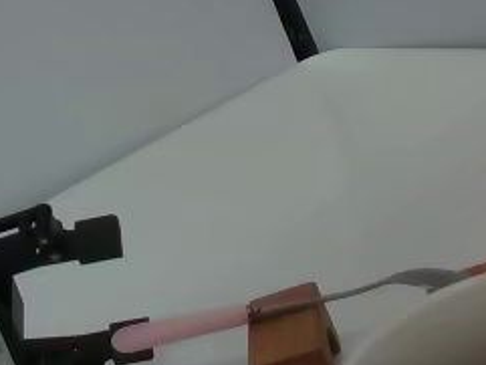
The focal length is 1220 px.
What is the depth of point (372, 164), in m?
0.701
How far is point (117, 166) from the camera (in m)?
0.925
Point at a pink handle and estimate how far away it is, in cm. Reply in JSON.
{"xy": [144, 335], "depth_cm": 53.7}
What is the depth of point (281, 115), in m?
0.870
